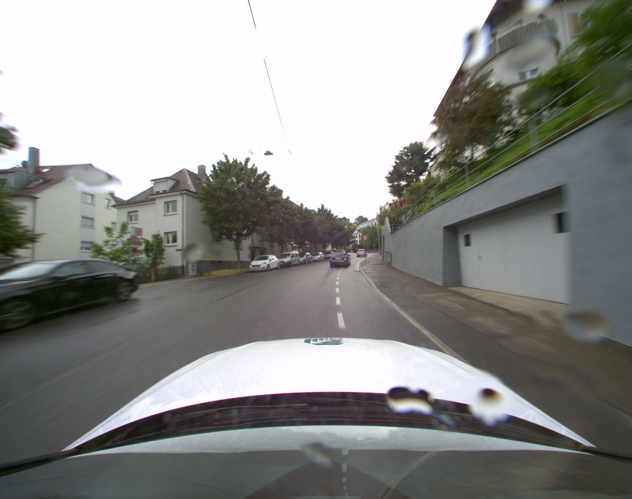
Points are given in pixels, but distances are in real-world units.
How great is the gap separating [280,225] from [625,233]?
27866 millimetres

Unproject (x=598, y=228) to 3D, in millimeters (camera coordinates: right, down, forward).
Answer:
(4238, -293, 3597)

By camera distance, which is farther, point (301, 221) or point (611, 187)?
point (301, 221)

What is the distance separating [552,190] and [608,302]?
233 centimetres

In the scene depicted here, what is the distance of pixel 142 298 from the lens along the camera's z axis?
7.90m

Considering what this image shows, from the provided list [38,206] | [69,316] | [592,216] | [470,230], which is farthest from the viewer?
[38,206]

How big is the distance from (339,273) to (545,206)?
11229mm

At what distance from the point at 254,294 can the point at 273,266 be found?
14.3m

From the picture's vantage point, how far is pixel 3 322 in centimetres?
471

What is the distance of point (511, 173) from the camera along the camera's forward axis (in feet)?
18.0

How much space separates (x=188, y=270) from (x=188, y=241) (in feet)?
8.52

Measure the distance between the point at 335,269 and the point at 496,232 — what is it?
1292cm

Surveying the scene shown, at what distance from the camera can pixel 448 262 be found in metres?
8.78

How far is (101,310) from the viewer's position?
6.36 m

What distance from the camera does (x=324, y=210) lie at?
5379 centimetres

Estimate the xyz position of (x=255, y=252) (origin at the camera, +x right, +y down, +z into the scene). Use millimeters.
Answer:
(-8682, 508, 31600)

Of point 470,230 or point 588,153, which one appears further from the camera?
point 470,230

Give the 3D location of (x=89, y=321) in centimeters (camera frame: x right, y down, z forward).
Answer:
(-511, 160, 522)

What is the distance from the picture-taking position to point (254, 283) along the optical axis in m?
10.9

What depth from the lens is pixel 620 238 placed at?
3334 millimetres

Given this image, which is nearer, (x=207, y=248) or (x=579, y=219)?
(x=579, y=219)

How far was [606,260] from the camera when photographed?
11.4 feet

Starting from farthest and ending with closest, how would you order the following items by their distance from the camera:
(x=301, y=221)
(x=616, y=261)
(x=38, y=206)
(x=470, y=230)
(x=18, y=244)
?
(x=301, y=221) > (x=38, y=206) > (x=18, y=244) > (x=470, y=230) > (x=616, y=261)
